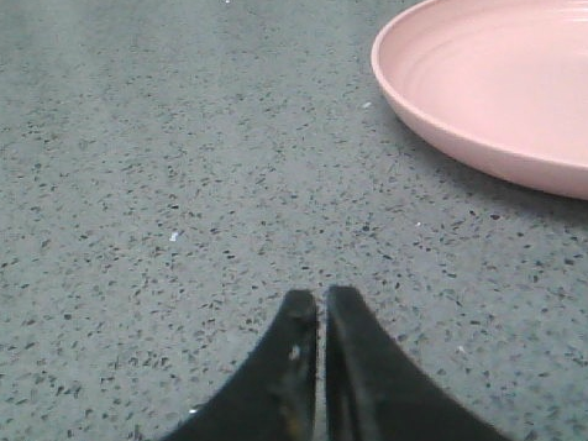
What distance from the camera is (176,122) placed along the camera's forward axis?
295mm

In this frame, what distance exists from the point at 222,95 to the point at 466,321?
187 millimetres

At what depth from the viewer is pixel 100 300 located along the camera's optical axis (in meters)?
0.20

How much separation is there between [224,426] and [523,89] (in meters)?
0.26

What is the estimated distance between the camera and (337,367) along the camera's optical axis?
0.319 feet

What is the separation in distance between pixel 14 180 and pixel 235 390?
0.22 m

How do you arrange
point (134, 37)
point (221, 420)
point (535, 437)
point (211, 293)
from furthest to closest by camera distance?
point (134, 37), point (211, 293), point (535, 437), point (221, 420)

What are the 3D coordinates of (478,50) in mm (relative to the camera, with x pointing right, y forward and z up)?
(98, 317, 91)

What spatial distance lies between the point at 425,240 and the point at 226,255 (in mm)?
69

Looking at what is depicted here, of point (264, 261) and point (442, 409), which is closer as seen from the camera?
point (442, 409)

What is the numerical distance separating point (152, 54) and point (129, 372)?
24.3 cm

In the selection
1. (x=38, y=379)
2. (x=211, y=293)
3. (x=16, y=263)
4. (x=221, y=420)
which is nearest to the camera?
(x=221, y=420)

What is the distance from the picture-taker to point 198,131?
0.939 feet

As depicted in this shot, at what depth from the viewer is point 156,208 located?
0.24 meters

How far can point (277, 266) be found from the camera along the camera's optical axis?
20.6 centimetres

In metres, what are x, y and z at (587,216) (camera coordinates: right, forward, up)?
(0.104, 0.213, 0.001)

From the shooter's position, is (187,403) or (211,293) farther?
(211,293)

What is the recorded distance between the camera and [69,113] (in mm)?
313

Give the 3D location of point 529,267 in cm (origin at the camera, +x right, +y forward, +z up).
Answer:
(7.6, 19.5, -1.5)

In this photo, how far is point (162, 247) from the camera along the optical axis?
21.9cm

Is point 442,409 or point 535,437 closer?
point 442,409

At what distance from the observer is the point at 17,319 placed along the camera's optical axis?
0.20 metres

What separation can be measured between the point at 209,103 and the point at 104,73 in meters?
0.08
